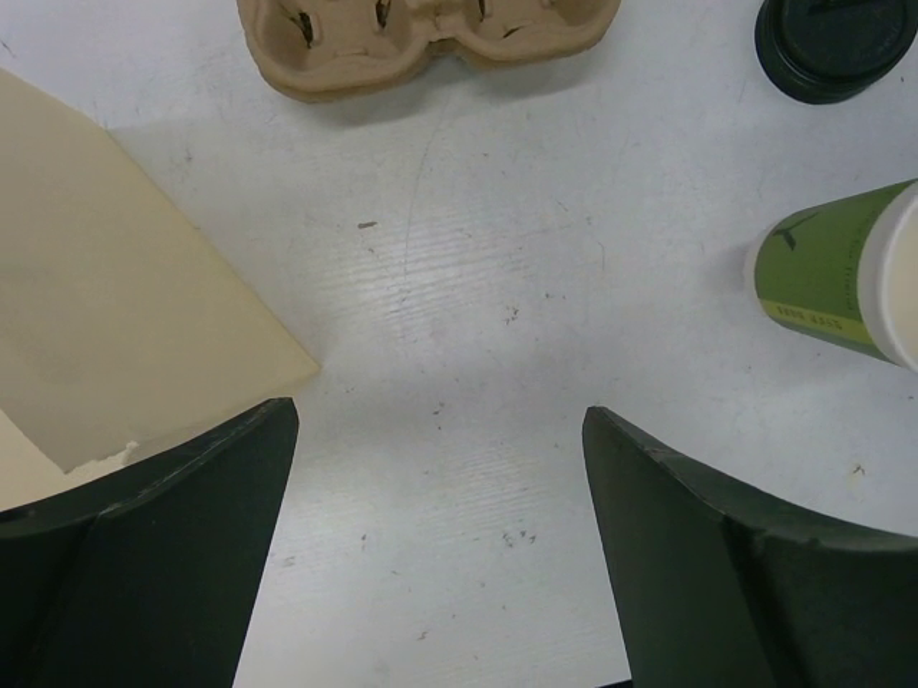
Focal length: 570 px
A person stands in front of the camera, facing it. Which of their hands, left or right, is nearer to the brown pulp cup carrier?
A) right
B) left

A)

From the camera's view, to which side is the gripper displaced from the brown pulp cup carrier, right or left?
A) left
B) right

B)

